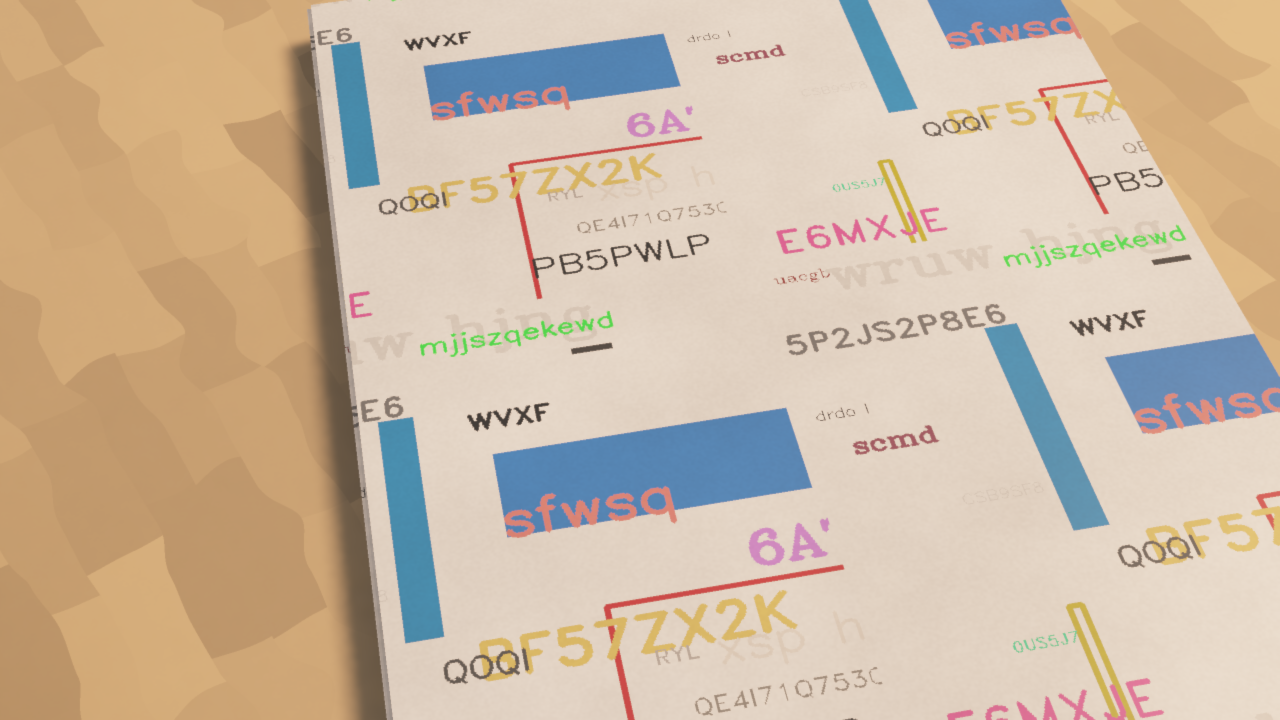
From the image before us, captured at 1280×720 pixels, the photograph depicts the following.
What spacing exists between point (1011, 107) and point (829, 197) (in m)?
0.048

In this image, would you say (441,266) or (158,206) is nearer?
(441,266)

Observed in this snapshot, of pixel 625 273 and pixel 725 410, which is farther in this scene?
pixel 625 273

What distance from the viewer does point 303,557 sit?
0.326 meters

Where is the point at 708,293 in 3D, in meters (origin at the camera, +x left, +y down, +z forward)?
(-0.013, -0.013, 0.355)

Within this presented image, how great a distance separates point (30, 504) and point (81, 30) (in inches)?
5.57

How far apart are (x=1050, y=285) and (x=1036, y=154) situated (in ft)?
0.124

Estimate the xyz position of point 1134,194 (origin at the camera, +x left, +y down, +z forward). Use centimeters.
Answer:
(-9.8, -3.3, 37.1)

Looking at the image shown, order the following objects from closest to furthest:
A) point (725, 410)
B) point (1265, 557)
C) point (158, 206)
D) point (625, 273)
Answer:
point (1265, 557) < point (725, 410) < point (625, 273) < point (158, 206)

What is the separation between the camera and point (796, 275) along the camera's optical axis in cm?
35.7

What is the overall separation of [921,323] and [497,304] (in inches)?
3.12

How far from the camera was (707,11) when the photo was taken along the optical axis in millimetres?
415

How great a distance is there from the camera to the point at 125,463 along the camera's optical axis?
34.1 centimetres

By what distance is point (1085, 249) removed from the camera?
36.0cm

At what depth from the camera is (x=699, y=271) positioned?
0.359 meters

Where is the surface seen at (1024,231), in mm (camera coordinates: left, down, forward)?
(-75, -25, 364)

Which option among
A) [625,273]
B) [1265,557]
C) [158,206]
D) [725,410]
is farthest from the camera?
[158,206]

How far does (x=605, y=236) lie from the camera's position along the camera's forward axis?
366 millimetres

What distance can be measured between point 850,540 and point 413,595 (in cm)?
7.3

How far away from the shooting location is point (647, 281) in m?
0.357

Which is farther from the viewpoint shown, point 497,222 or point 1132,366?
point 497,222

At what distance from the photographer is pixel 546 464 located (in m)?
0.326

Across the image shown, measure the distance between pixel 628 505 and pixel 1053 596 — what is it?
0.072 meters
